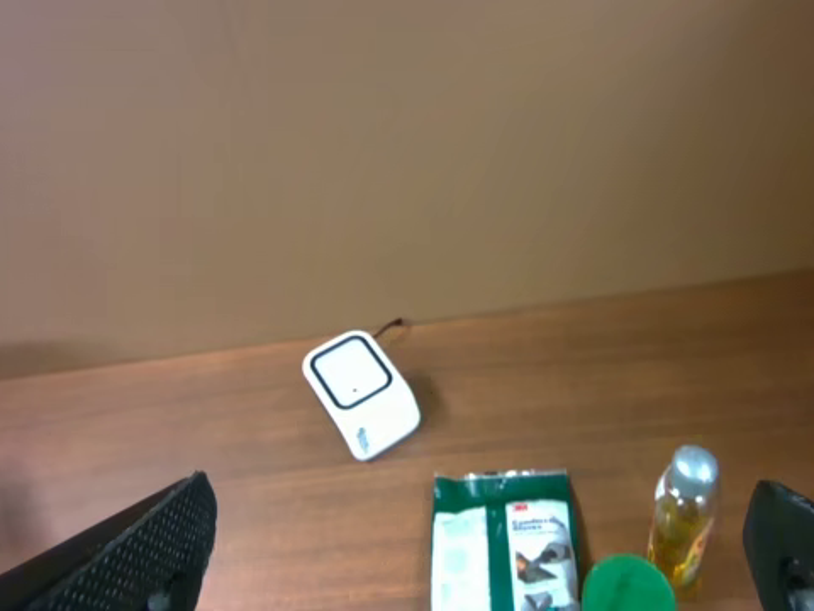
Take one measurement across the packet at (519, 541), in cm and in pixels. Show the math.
Real span ≈ 13.1 cm
Endpoints: (433, 541), (575, 541)
Apparent span = 575 - 433 = 142 px
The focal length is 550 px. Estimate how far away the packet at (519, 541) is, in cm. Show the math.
Depth = focal length · real span / apparent span = 550 · 13.1 / 142 = 50.7 cm
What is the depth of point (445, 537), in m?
0.513
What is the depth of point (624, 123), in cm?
63.2
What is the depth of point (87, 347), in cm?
78.3
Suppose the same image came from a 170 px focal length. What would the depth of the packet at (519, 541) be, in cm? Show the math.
Depth = focal length · real span / apparent span = 170 · 13.1 / 142 = 15.7 cm
